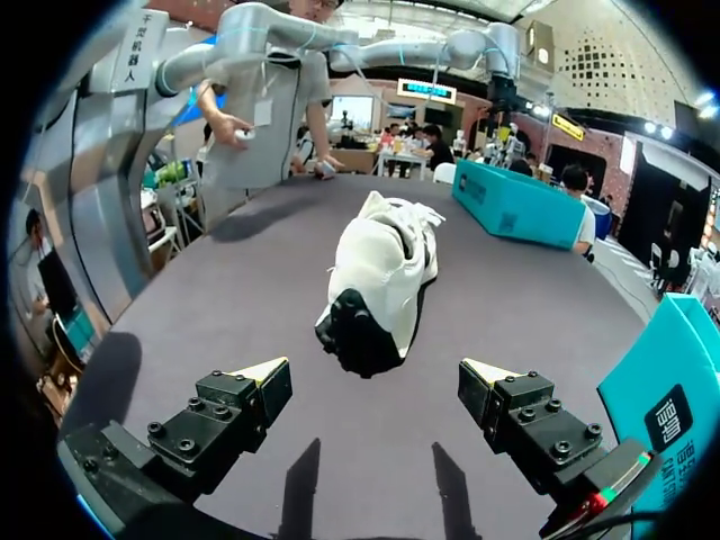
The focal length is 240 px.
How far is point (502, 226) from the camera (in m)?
0.487
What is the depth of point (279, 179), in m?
0.851
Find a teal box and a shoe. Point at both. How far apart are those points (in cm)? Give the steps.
Teal box: at (515, 207), depth ≈ 45.8 cm
Shoe: at (386, 255), depth ≈ 16.6 cm
Offset in the image plane ≈ 34.4 cm
Depth offset = 45.8 - 16.6 = 29.2 cm
Straight-line distance = sqrt(offset in the image plane^2 + depth offset^2) = sqrt(34.4^2 + 29.2^2) = 45.1 cm
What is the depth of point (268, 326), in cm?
23.1
